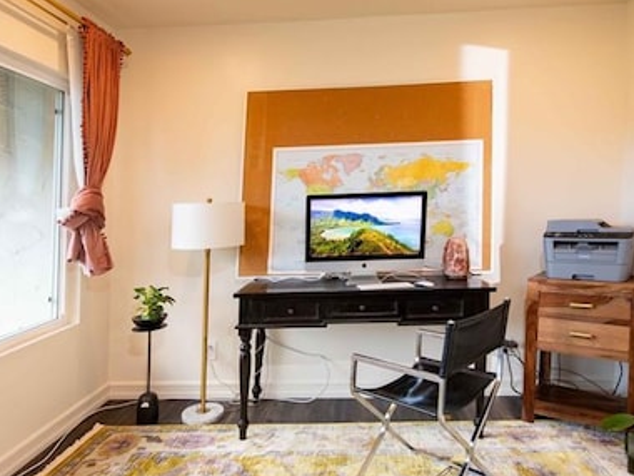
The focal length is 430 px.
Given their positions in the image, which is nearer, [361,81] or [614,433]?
[614,433]

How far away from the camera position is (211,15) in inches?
112

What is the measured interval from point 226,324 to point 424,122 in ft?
6.21

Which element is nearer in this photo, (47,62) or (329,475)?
(329,475)

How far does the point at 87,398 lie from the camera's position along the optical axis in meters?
2.79

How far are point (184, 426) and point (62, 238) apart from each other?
4.34ft

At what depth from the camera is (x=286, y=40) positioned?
2923 mm

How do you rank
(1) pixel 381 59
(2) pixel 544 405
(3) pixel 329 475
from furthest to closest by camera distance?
(1) pixel 381 59 → (2) pixel 544 405 → (3) pixel 329 475

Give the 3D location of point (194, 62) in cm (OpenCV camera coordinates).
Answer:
(-81, -117, 299)

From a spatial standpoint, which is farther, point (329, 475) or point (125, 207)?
point (125, 207)

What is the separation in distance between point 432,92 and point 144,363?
105 inches

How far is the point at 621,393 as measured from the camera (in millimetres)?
2592

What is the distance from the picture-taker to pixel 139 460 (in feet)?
7.25

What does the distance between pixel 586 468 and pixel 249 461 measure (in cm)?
162

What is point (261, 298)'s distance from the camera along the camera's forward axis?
233 cm

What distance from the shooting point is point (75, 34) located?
2.58 meters

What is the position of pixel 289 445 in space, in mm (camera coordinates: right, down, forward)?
(-136, 1099, 2284)

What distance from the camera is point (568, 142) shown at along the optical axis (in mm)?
2703

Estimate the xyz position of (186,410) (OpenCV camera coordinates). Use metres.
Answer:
(-0.81, 1.08, 2.75)

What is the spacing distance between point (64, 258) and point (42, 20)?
1.28 metres

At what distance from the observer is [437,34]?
2.80 metres

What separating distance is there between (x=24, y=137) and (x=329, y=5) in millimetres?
1902

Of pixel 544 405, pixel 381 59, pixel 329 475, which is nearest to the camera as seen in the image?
pixel 329 475
